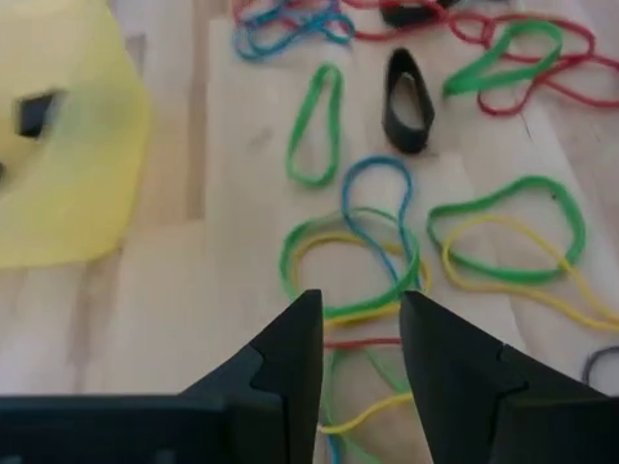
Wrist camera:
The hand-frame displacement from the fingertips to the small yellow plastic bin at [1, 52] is 0.190 m left, 0.073 m up and 0.153 m forward.
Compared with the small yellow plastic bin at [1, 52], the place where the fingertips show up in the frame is lower.
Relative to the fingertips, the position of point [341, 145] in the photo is higher.
